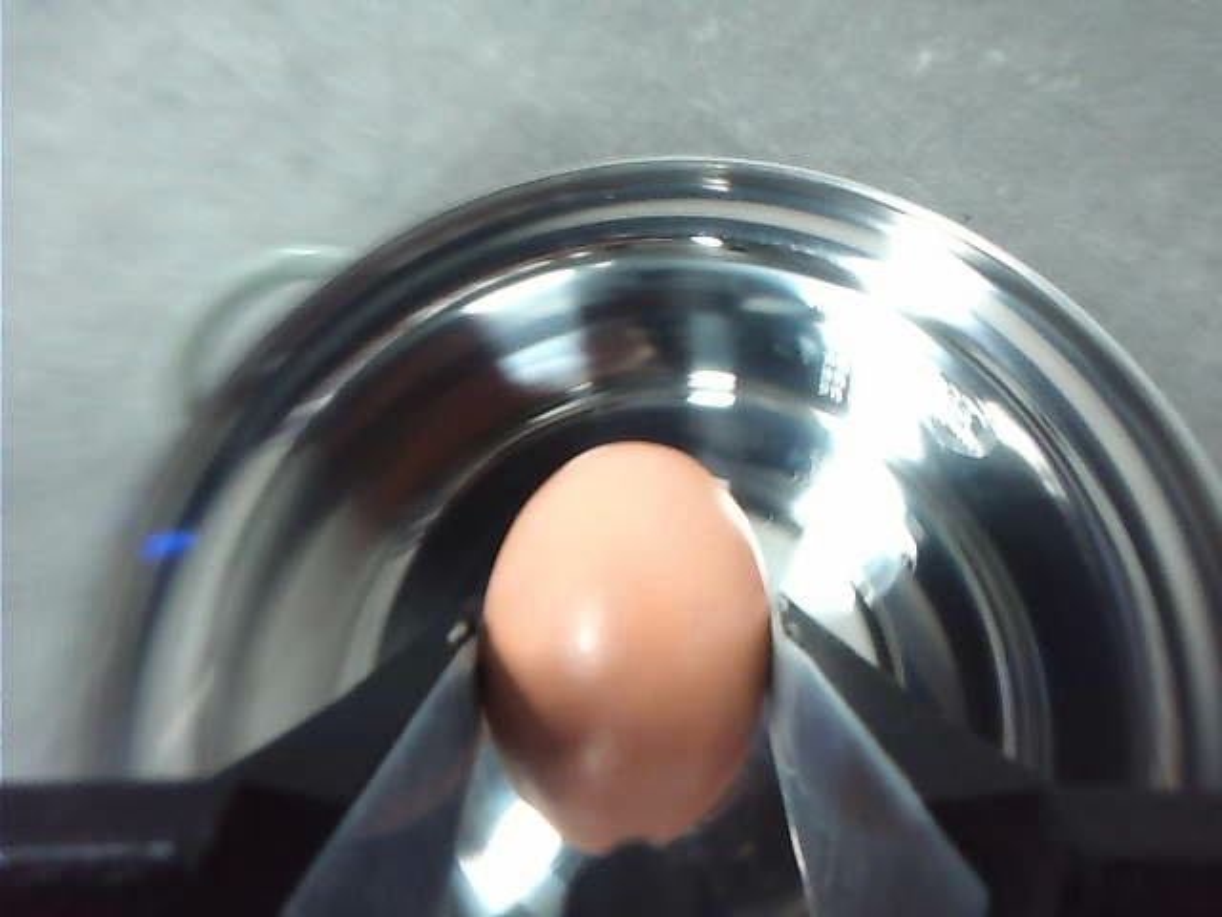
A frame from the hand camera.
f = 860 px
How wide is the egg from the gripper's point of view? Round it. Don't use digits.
four centimetres

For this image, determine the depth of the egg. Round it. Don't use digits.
eleven centimetres

